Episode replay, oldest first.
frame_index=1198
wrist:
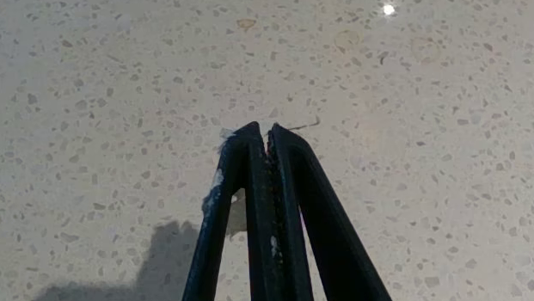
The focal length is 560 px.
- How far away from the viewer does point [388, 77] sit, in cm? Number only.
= 26.1
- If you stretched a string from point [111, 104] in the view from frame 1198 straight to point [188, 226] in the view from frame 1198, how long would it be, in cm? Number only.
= 6.5
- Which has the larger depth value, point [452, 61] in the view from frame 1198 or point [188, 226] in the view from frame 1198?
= point [452, 61] in the view from frame 1198
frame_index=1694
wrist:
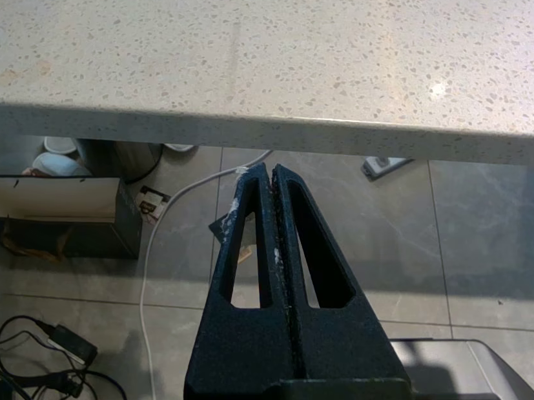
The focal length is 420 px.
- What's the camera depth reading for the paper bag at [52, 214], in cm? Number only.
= 81.0
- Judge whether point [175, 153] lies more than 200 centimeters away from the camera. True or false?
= False
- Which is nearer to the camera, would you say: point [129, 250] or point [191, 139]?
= point [191, 139]
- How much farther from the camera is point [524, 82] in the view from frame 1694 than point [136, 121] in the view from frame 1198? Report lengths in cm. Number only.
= 5.6
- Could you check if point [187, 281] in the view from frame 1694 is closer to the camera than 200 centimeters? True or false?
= True
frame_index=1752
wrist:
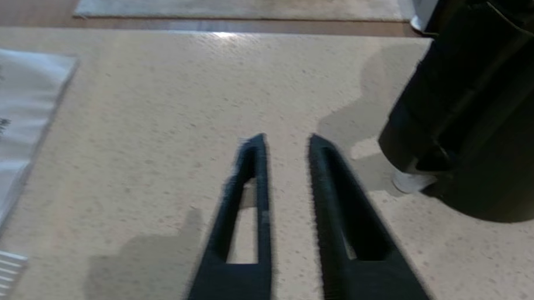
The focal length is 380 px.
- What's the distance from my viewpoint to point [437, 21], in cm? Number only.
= 161.0
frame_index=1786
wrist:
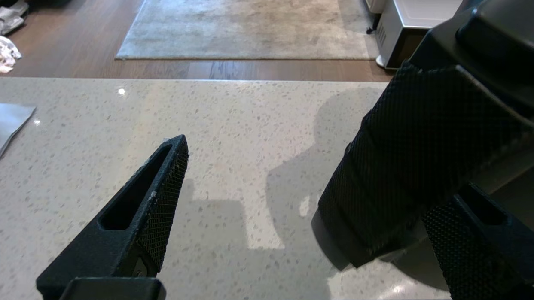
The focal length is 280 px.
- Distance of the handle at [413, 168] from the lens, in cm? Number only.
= 7.3
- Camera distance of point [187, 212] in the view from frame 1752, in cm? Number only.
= 29.4
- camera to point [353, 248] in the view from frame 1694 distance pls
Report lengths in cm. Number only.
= 111.8
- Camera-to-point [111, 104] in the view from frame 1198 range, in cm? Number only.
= 24.3
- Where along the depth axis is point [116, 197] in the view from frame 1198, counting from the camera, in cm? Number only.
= 22.7
